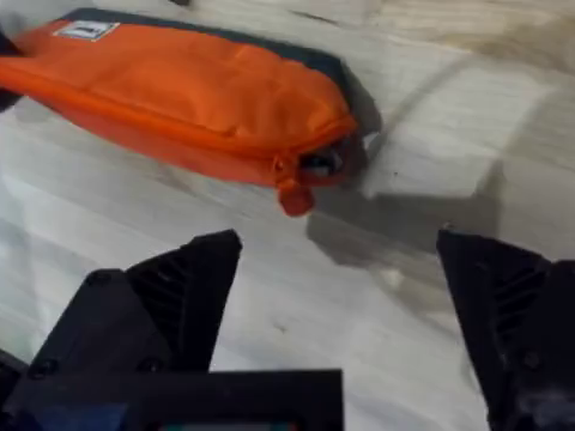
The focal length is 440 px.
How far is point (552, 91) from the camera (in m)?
0.23
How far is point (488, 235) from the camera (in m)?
0.25
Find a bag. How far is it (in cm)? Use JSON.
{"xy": [217, 99], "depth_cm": 20.3}
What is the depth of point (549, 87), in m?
0.23
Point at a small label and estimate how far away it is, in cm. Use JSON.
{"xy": [89, 30], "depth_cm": 26.1}
